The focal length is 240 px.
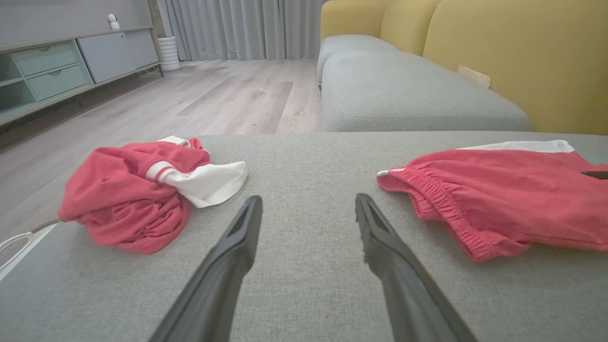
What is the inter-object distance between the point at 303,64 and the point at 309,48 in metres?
0.550

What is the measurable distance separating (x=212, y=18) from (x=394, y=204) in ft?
13.247

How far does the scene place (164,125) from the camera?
1.512 metres

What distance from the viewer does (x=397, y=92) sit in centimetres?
70.6

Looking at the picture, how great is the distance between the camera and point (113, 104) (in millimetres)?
1913

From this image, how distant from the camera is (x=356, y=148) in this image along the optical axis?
1.271 feet

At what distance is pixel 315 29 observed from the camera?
3392mm

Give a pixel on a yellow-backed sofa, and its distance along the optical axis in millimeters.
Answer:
(509, 53), 771 millimeters

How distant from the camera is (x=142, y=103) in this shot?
192.5 centimetres

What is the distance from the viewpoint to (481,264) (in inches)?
7.87

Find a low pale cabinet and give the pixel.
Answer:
(57, 67)

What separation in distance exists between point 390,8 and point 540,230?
2.567 meters

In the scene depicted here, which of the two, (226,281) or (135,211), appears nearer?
(226,281)

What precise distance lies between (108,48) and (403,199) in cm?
260.8

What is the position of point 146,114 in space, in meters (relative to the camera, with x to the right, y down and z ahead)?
(-1.116, -0.403, 1.706)

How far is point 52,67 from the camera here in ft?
4.998

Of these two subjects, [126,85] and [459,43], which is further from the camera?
[126,85]

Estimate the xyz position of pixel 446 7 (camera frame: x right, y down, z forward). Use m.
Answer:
(0.734, -0.844, 1.218)

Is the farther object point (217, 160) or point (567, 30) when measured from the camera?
point (567, 30)
